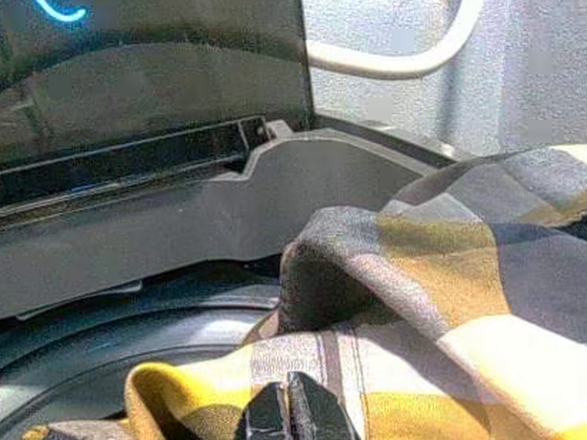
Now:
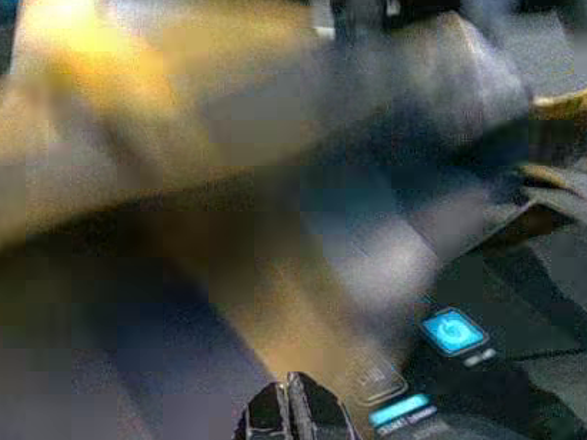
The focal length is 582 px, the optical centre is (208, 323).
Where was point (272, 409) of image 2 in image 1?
on the gripper
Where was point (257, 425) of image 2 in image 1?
on the gripper
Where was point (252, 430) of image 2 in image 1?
on the gripper
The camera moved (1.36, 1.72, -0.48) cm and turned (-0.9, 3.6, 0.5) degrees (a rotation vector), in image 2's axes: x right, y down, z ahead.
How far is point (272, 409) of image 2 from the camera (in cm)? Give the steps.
In image 1: it moves with the camera, so can't triangulate
Estimated depth ≈ 9.1 cm
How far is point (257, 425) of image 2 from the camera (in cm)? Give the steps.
In image 1: it moves with the camera, so can't triangulate
Estimated depth ≈ 8.7 cm
